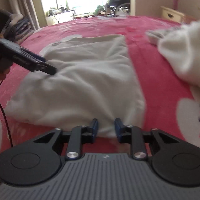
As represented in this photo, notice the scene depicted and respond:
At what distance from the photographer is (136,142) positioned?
7.2 centimetres

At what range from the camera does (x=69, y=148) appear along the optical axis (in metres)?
0.066

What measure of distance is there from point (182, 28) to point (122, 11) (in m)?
1.745

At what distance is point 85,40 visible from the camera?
0.337 metres

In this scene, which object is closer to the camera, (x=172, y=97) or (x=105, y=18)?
(x=172, y=97)

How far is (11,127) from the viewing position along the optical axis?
0.626ft

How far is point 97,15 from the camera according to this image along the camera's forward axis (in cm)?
192.7

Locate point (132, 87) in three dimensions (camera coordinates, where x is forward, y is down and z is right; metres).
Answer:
(0.185, -0.020, 0.053)

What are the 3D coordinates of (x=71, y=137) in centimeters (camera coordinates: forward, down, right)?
(8.1, 2.8, -2.1)

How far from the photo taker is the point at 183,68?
210 millimetres

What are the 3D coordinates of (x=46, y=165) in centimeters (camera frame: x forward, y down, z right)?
(4.6, 3.3, -2.7)

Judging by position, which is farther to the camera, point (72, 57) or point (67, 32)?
point (67, 32)

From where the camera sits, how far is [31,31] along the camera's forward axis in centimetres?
64.6

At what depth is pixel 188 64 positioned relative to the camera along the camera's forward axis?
0.198 metres

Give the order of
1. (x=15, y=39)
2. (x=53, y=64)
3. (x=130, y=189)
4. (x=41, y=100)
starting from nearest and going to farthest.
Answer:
(x=130, y=189)
(x=41, y=100)
(x=53, y=64)
(x=15, y=39)

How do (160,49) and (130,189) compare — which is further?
(160,49)

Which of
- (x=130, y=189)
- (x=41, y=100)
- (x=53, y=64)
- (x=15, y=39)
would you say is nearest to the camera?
(x=130, y=189)

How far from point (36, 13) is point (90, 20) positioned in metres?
1.686

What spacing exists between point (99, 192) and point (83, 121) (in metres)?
0.124

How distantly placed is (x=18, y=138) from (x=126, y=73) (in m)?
0.247

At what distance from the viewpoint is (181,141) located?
6.0 cm

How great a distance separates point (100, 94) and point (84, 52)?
0.516 ft

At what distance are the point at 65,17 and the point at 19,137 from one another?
3063mm
